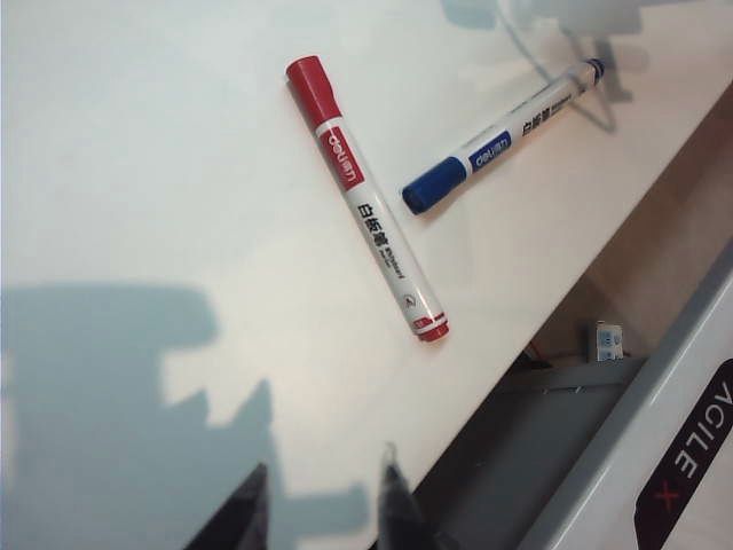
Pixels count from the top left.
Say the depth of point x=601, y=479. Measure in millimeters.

It's 278 millimeters away.

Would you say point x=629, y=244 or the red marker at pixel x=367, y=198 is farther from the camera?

Point x=629, y=244 is further away.

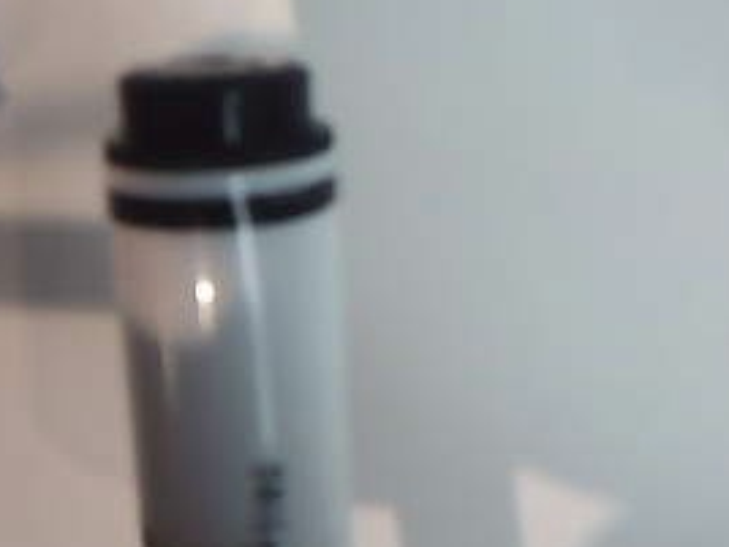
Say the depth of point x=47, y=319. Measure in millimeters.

It's 142 millimeters away.

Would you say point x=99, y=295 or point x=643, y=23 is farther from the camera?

Point x=99, y=295 is further away.

